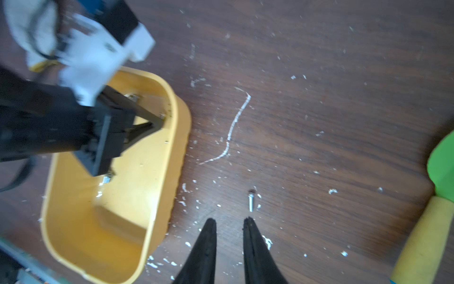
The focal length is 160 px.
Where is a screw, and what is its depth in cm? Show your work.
Location: (251, 194)
Edge pixels: (251, 193), (251, 211)
Apparent size = 211 - 193 = 18 px
Real size: about 2.5 cm
Distance from the camera = focal length * real size / apparent size = 160 * 2.5 / 18 = 22.2 cm
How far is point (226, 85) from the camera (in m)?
0.236
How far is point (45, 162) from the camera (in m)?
0.300
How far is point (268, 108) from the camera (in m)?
0.223
